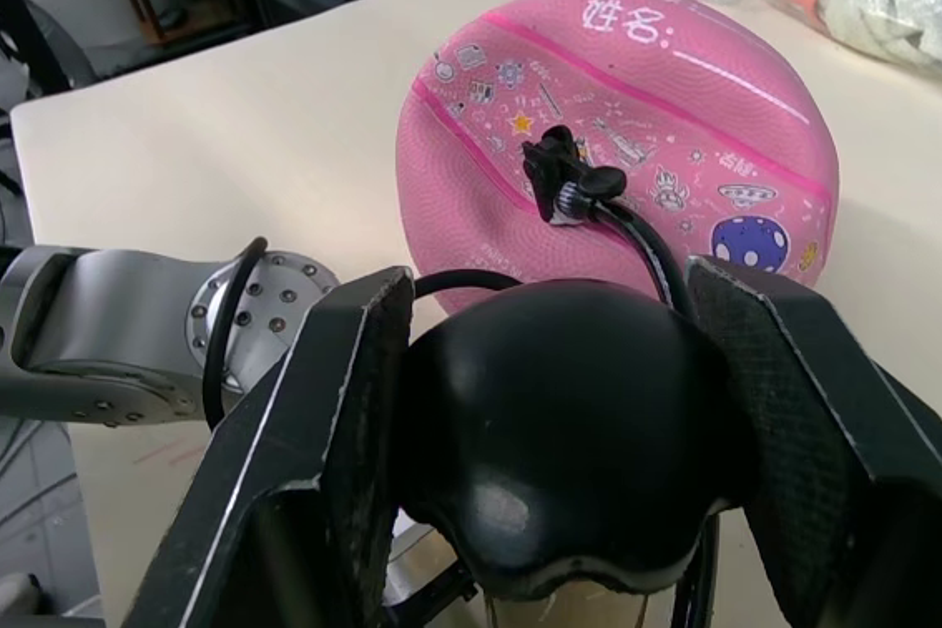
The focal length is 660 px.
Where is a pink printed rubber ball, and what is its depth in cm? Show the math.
Position in the image: (672, 95)
Edges: (397, 141), (831, 141)
Span in the image = 831 − 397 = 434 px
Real span ≈ 15.3 cm
Distance = focal length × real span ÷ span in the image = 660 × 15.3 ÷ 434 = 23.3 cm
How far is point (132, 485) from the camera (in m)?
0.275
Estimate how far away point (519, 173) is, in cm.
23.6
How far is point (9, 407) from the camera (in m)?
0.210
